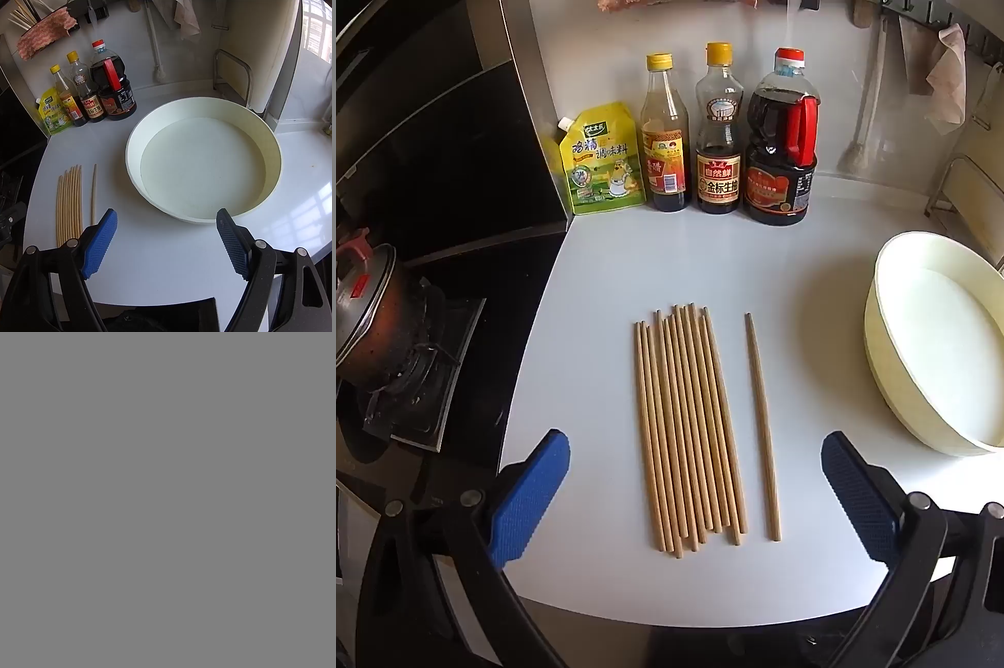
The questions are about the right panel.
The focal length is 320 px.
Q: Who's farther from the camera here, the round cream basin located at [896, 375] or point [794, 356]? Tell me briefly.
A: Point [794, 356], by depth.
Q: Who's farther from the camera here, the single chopstick located at [762, 427] or the seasoning pouch located at [602, 159]? Tell me briefly.
A: The seasoning pouch, by depth.
Q: Who's farther from the camera here, point [713, 504] or point [432, 444]? Tell me briefly.
A: Point [432, 444], by depth.
Q: Who's farther from the camera here, point [804, 585] or point [868, 158]? Tell me briefly.
A: Point [868, 158], by depth.
Q: Who's farther from the camera here, point [779, 82] or point [818, 131]? Tell me briefly.
A: Point [818, 131], by depth.
Q: The round cream basin located at [896, 375] from the single chopstick located at [762, 427], distance in inches? Tell me briefly.
A: Around 5.4 inches.
